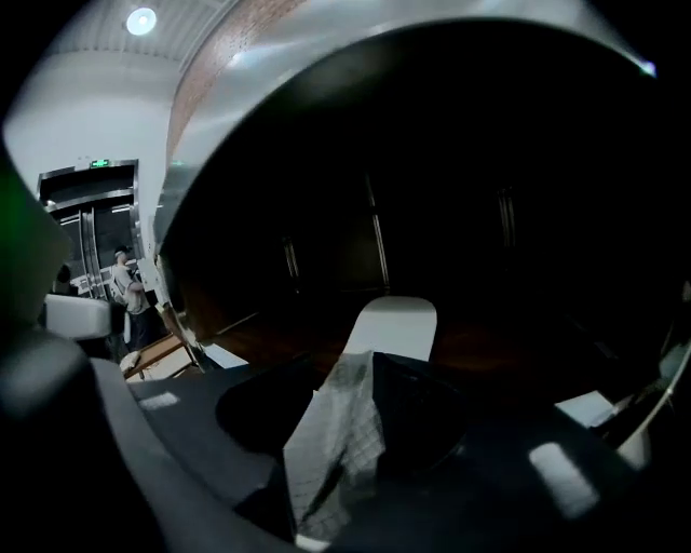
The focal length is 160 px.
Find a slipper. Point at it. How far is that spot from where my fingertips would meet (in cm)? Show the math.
Where the fingertips would meet: at (331, 350), depth: about 10.7 cm
Slipper: at (394, 321), depth: about 22.4 cm
Forward = object depth - fingertip depth = 22.4 - 10.7 = 11.7 cm
Right of the fingertips: about 8.4 cm
Down from the fingertips: about 1.5 cm
Distance = sqrt(forward^2 + right^2 + down^2) = sqrt(11.7^2 + 8.4^2 + 1.5^2) = 14.5 cm
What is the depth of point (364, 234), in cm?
49.0
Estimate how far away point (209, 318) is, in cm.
35.2
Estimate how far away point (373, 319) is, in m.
0.24
